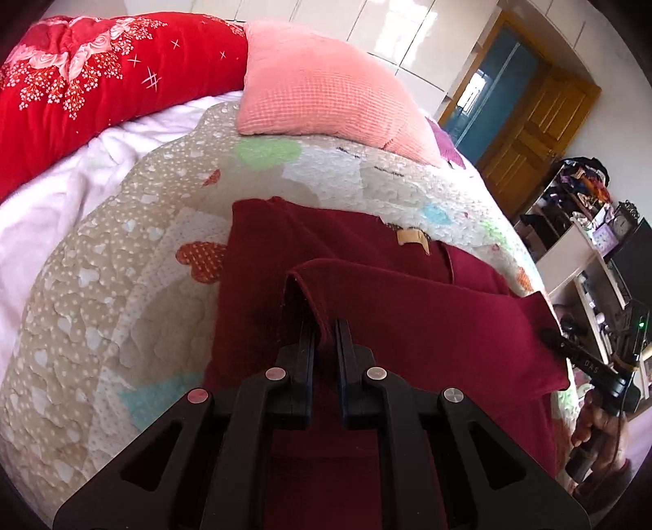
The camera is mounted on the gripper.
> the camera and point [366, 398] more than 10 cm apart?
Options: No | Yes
No
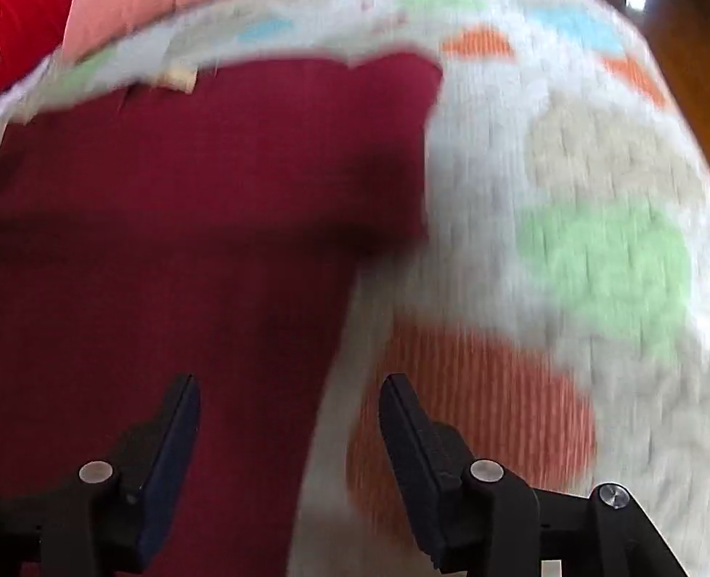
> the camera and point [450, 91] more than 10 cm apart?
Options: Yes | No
Yes
